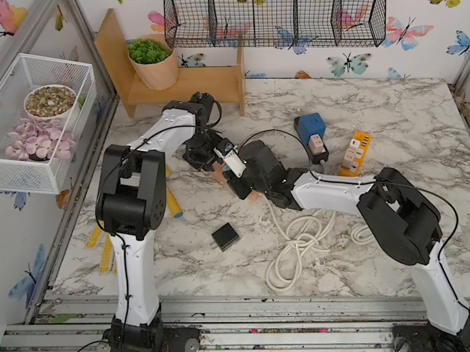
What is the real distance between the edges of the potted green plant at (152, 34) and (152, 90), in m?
0.166
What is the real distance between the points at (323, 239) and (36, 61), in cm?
75.2
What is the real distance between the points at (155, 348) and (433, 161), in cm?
83.8
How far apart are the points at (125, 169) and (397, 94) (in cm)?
91.6
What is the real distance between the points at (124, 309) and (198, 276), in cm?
23.8
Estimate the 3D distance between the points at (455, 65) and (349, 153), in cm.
51.9
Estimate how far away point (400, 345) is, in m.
0.747
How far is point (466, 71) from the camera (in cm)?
118.8
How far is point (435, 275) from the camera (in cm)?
58.3
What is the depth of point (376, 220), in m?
0.541
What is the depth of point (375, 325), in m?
0.788
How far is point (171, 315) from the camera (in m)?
0.822
